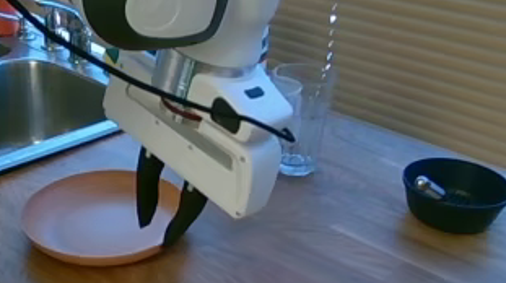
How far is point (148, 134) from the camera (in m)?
0.61
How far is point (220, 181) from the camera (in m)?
0.57
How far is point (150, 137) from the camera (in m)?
0.61
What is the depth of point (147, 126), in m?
0.61
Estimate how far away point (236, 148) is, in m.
0.53
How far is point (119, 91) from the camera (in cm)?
62.7
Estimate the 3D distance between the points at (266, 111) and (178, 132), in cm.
9.5
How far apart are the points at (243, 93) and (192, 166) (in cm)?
9.0
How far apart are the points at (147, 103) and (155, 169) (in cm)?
6.8
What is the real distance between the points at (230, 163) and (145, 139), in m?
0.10
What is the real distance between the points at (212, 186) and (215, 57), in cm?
11.8
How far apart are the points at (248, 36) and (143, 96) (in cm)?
13.5
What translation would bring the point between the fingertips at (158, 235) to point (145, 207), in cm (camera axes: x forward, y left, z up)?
-1.5, 1.3, 2.9
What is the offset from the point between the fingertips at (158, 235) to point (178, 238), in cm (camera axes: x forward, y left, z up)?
-3.0, -2.1, -0.3
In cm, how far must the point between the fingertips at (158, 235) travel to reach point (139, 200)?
4.3
